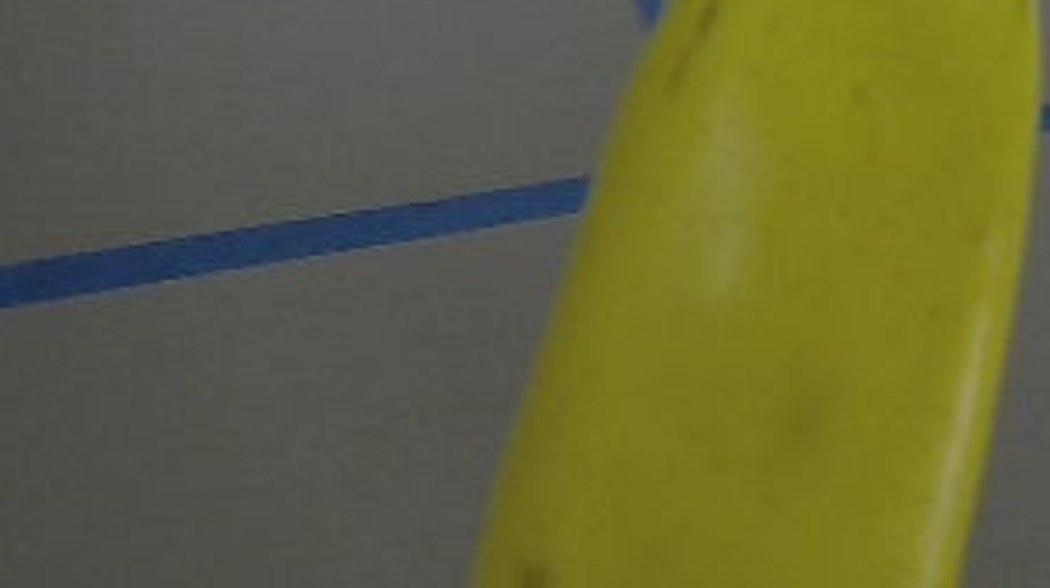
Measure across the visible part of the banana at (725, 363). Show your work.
Physical size: about 3.7 cm
Endpoints: (552, 332), (993, 412)
Size in pixels = sqrt((993 - 552)^2 + (412 - 332)^2) = 448 px
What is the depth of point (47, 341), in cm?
38.4
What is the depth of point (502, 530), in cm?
13.3
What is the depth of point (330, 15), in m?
0.45
